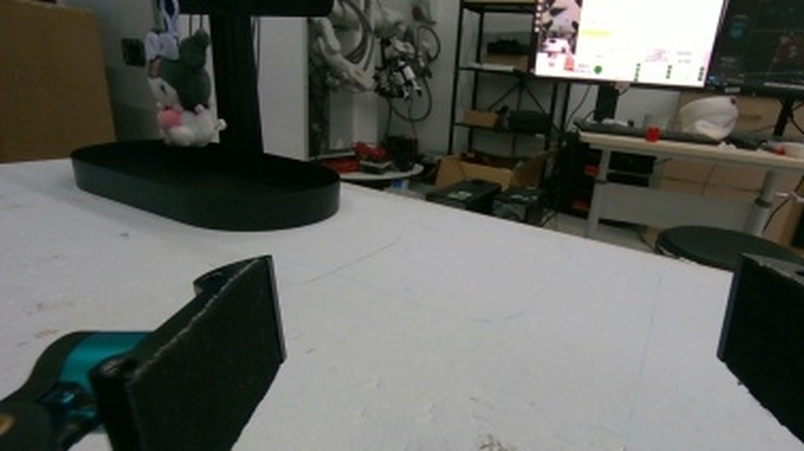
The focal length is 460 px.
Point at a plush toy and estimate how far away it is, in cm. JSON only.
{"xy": [190, 122], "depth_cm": 50.4}
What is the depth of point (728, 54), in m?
1.533
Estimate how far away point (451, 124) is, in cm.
318.0
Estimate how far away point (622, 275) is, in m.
0.353
